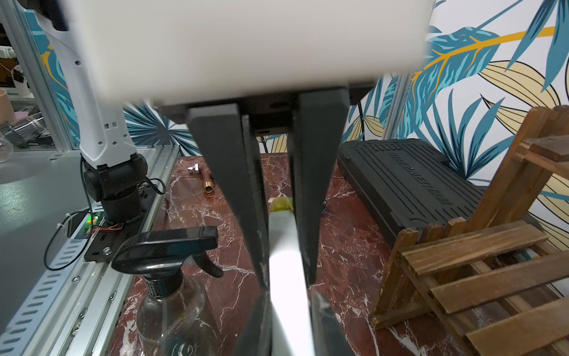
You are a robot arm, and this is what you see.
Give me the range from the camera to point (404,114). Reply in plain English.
The range from the camera to point (404,114) is 31.6 inches.

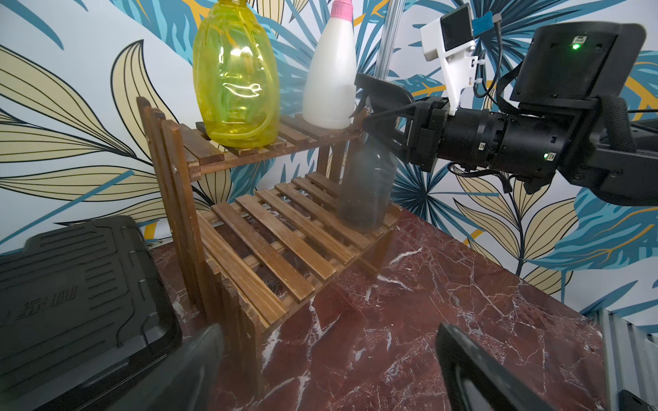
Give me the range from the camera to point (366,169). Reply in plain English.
The range from the camera to point (366,169) is 13.0 inches.

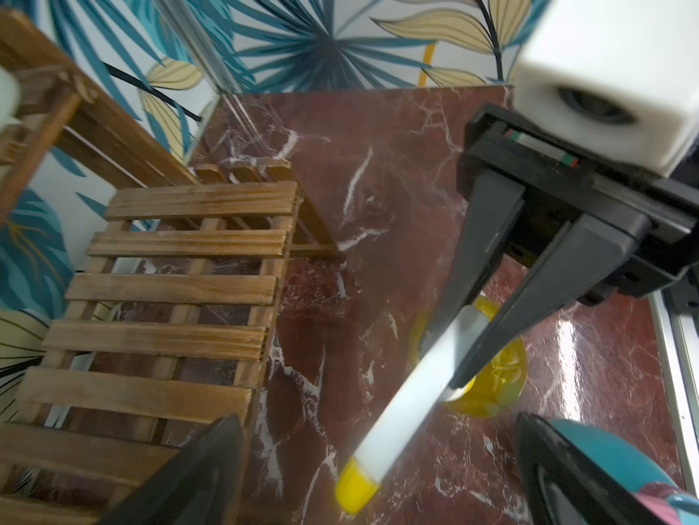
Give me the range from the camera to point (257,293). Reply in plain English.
The range from the camera to point (257,293) is 9.8 inches.

